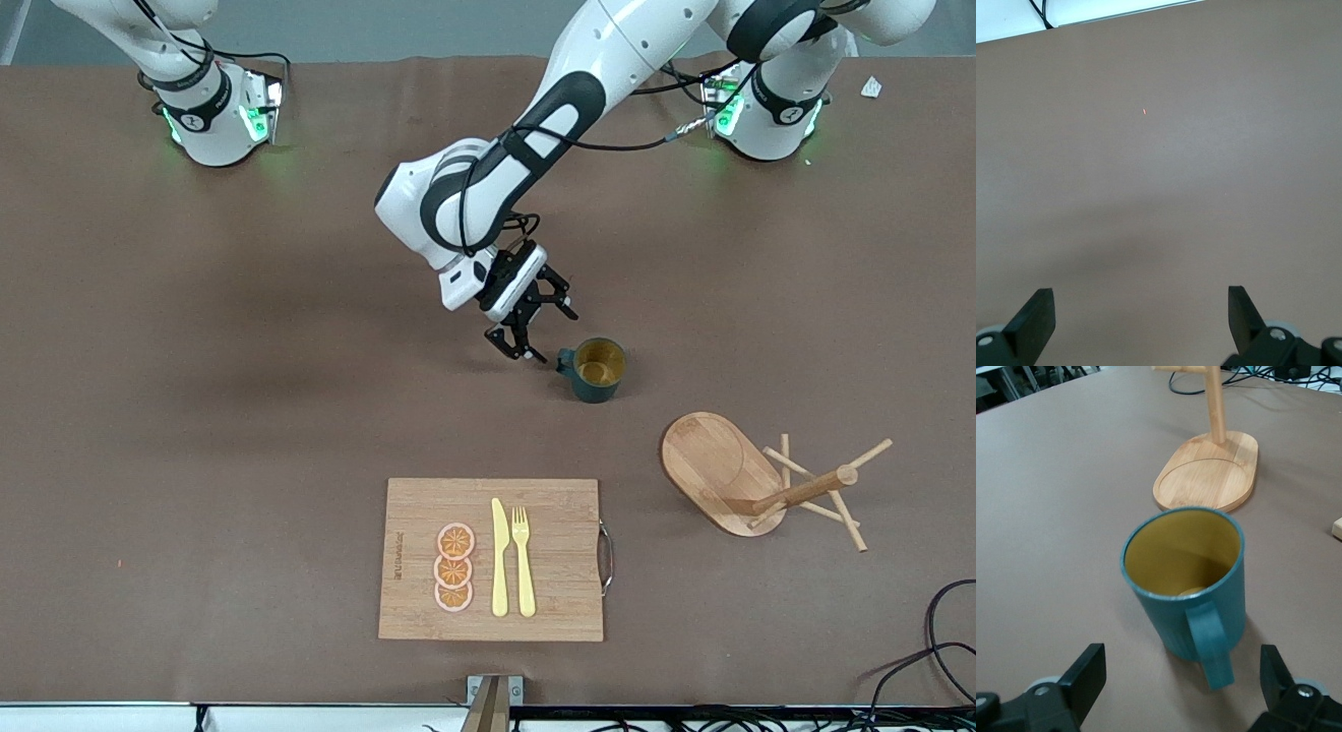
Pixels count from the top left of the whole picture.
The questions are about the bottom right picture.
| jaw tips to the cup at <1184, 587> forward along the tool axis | 114 mm |
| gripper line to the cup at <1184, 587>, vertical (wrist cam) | up: 20 mm |
